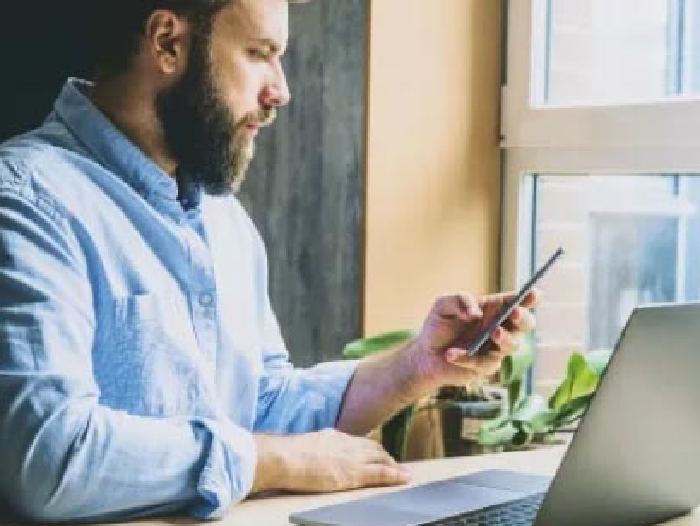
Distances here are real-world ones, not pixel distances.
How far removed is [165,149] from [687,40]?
124 cm

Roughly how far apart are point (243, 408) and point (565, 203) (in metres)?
1.19

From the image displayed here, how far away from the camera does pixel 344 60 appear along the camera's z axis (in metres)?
2.62

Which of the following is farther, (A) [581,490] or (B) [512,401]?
(B) [512,401]

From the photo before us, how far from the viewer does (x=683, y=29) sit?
8.38 ft

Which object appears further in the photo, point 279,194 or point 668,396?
point 279,194

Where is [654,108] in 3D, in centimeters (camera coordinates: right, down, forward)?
(59, -30, 250)

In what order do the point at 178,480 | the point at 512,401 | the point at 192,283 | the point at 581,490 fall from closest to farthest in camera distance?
the point at 581,490, the point at 178,480, the point at 192,283, the point at 512,401

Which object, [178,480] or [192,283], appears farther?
[192,283]

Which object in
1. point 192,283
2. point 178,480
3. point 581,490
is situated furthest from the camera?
point 192,283

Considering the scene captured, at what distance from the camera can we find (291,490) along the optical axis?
1464 mm

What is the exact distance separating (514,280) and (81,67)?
1021 mm

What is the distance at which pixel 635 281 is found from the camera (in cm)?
266

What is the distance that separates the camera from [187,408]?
1.62 metres

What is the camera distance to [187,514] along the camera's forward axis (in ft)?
4.50

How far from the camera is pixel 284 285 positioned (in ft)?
8.45

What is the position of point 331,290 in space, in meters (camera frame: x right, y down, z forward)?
(-0.04, 0.06, 2.64)

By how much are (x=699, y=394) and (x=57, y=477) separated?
636mm

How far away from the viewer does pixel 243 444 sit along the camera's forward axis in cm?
141

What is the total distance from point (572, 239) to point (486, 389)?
46 cm

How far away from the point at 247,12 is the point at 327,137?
0.85 m

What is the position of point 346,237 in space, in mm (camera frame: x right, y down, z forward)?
(-7, -52, 2649)

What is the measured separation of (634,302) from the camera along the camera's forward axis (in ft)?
8.78
